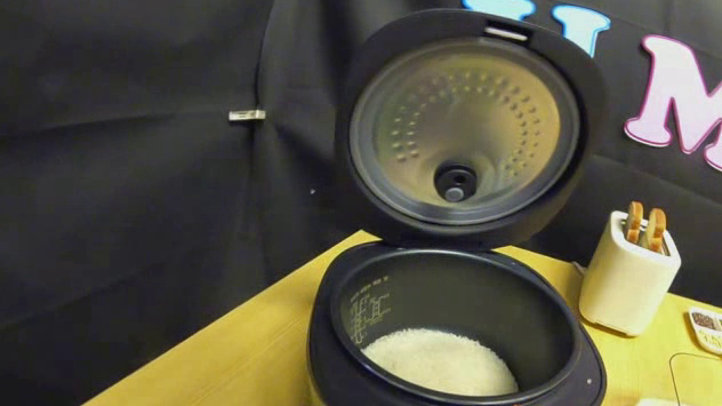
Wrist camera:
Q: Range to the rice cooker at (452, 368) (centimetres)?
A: Roughly 32 centimetres
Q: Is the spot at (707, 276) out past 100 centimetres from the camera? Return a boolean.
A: False
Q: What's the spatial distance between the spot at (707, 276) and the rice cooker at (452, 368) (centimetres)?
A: Roughly 70 centimetres
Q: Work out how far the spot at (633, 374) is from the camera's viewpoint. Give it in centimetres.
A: Roughly 34 centimetres
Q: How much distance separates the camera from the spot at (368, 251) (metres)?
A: Roughly 0.36 metres
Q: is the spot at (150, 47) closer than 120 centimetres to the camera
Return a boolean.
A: True
